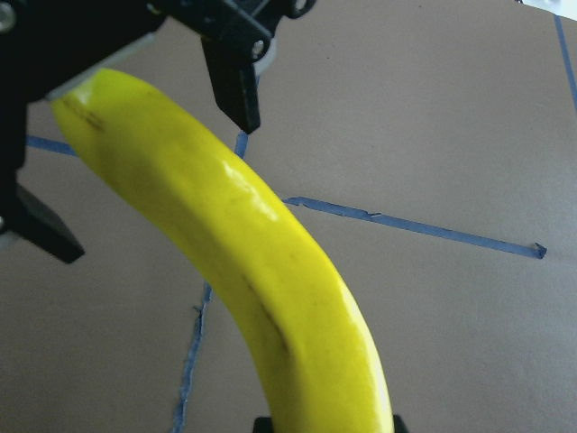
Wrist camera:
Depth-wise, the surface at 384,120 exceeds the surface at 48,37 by 34.9 centimeters.
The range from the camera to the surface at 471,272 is 37.7 centimeters.
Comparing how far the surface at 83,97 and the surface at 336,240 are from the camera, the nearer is the surface at 83,97.
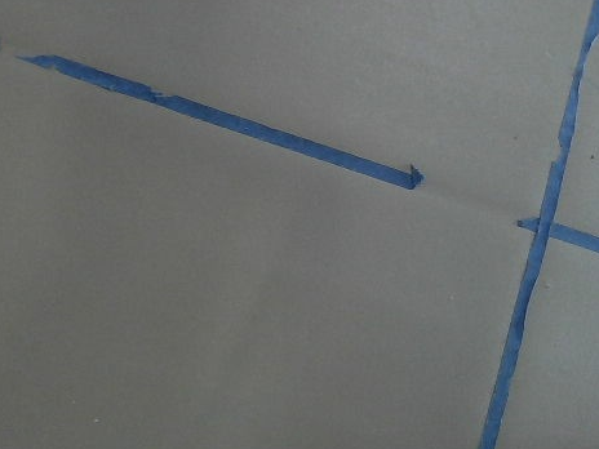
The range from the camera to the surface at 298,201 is 37.9 centimeters.
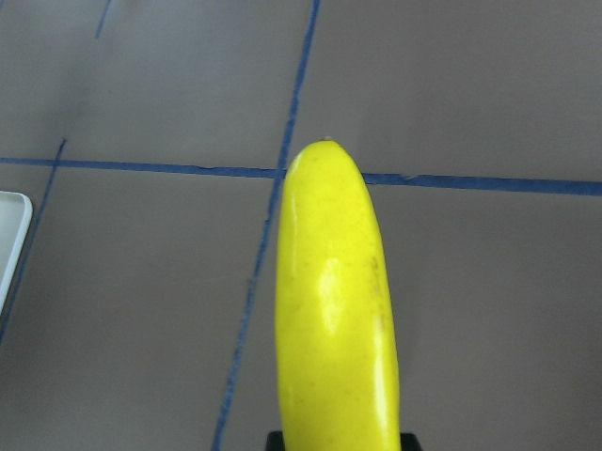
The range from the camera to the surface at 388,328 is 13.5 centimeters.
